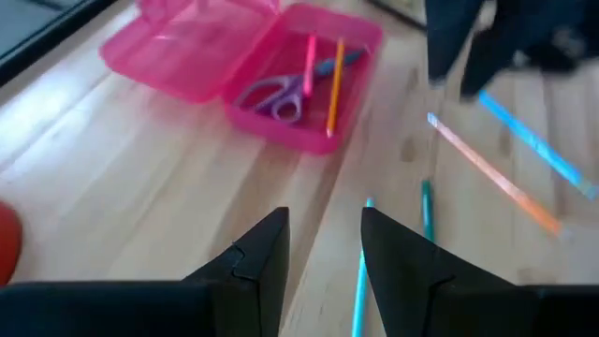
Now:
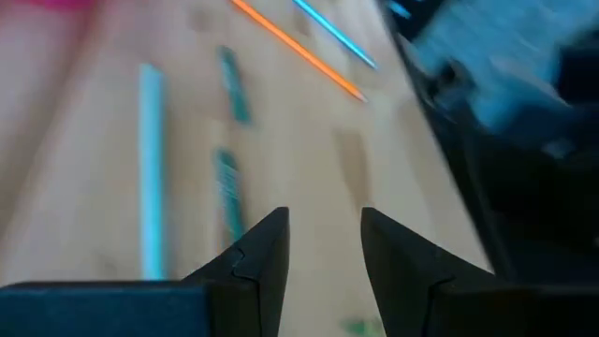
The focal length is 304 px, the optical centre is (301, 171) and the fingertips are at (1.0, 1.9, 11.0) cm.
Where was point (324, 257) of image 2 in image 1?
out of view
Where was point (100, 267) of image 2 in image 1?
out of view
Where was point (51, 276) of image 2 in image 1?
out of view
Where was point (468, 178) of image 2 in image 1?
out of view
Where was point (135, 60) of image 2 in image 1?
[360, 193]
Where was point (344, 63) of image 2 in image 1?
[549, 190]
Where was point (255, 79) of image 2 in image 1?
[449, 211]
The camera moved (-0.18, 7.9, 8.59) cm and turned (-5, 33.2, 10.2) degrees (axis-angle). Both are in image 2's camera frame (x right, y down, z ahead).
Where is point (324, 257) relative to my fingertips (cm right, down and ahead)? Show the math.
Match in image 1: out of view, so can't triangulate
Estimated depth ≈ 19.4 cm
Right of the camera = (x - centre x) · depth / focal length = (324 - 301) · 19.4 / 304 = 1.5 cm
Down from the camera = (y - centre y) · depth / focal length = (257 - 171) · 19.4 / 304 = 5.5 cm
From the fingertips = (right, down, depth) - fingertips = (1.5, 5.5, 19.4) - (1.0, 1.9, 11.0) = (0.5, 3.6, 8.4) cm
Between the fingers? no
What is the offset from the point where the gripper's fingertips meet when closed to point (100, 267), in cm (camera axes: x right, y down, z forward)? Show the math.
Match in image 1: out of view, so can't triangulate
Estimated depth ≈ 13.9 cm
Right of the camera ≈ -9.3 cm
Down from the camera ≈ 4.5 cm
From the fingertips = (right, down, depth) - fingertips = (-9.3, 4.5, 13.9) - (1.0, 1.9, 11.0) = (-10.3, 2.6, 2.9) cm
Between the fingers? no
